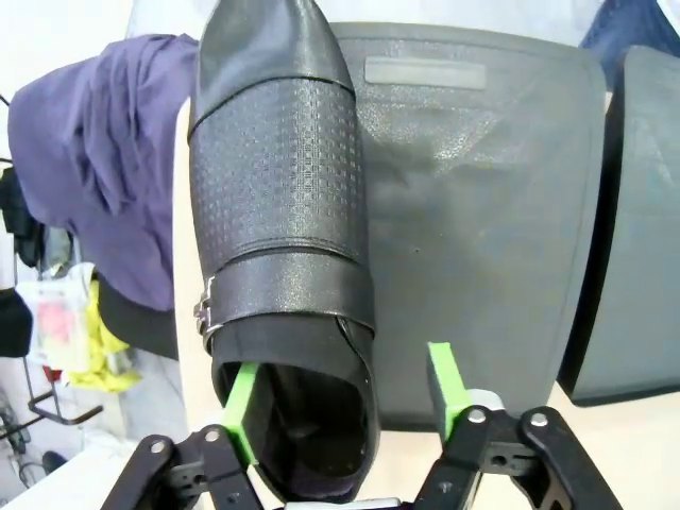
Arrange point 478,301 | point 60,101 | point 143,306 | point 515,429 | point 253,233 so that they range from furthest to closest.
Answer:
point 143,306 > point 60,101 > point 478,301 > point 253,233 > point 515,429

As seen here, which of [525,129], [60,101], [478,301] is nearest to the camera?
[525,129]

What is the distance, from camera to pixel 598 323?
213 millimetres

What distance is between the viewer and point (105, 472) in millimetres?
1260

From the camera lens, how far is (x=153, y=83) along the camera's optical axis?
17.44 inches

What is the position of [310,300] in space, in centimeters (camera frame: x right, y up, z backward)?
(-1.1, -1.3, -13.4)

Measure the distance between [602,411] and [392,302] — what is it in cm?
26.1

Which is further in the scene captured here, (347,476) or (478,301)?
(478,301)

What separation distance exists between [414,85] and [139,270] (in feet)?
2.437

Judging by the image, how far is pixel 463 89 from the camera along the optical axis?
0.179 m

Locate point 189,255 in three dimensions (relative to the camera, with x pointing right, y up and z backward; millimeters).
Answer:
(-135, 5, -320)

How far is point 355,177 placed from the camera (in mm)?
156

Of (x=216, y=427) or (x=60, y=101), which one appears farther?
(x=60, y=101)

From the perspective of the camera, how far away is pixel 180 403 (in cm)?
134.6

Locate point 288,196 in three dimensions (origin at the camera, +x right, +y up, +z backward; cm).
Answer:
(-2.1, 2.5, -14.5)

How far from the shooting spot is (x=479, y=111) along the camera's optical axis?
181mm

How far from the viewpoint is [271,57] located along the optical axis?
15.3 cm

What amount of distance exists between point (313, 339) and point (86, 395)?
1819 millimetres

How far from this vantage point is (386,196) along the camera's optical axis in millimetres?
201

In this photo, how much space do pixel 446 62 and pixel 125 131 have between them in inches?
19.76

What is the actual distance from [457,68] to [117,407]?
1755 millimetres

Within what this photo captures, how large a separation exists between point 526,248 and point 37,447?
250.4 cm

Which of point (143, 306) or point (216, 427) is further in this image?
point (143, 306)
